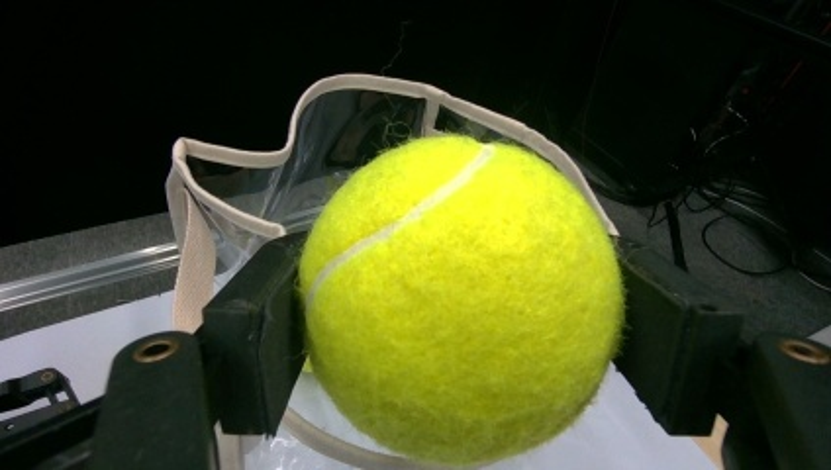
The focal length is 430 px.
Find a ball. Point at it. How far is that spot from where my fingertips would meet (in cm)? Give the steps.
Where the fingertips would meet: pixel (448, 259), depth ≈ 11.2 cm
Ball: pixel (461, 294), depth ≈ 6.6 cm
Forward = object depth - fingertip depth = 6.6 - 11.2 = -4.6 cm
Right of the fingertips ≈ -0.2 cm
Down from the fingertips ≈ 0.3 cm
Distance = sqrt(forward^2 + right^2 + down^2) = sqrt((-4.6)^2 + (-0.2)^2 + 0.3^2) = 4.6 cm
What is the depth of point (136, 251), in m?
1.234
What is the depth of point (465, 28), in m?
1.228
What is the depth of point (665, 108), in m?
1.395
